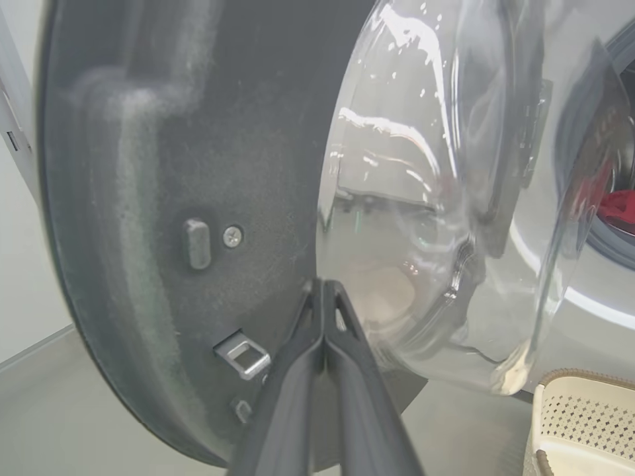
Quick one: the spot at pixel (x=610, y=323) nearer the lens than the spot at pixel (x=62, y=406)?
yes
Quick one: the spot at pixel (x=590, y=359) nearer the lens than the spot at pixel (x=40, y=432)?
yes
Report the point-to-point distance between the spot at pixel (x=62, y=406) and the spot at pixel (x=135, y=449).
approximately 17.0 centimeters
Is the spot at pixel (x=583, y=357) less than 30 centimeters away from where the picture was taken?
no
